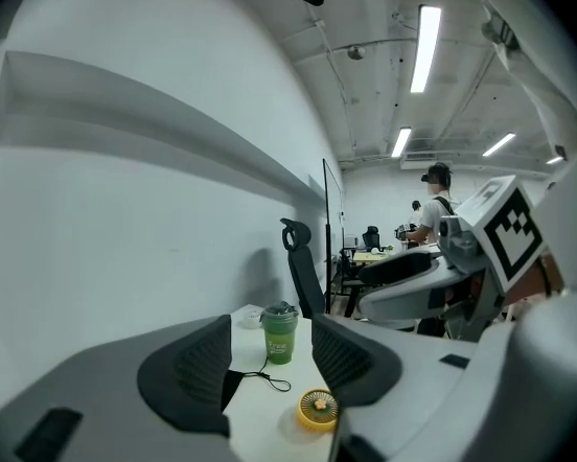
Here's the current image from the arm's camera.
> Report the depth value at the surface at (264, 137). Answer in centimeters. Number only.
72.9
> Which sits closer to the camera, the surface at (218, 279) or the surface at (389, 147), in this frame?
surface at (218, 279)
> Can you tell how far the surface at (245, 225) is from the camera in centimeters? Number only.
80.4
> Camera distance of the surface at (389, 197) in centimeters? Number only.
398.1
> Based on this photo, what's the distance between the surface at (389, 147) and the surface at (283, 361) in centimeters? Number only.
487.1
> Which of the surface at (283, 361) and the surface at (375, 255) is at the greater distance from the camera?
surface at (375, 255)
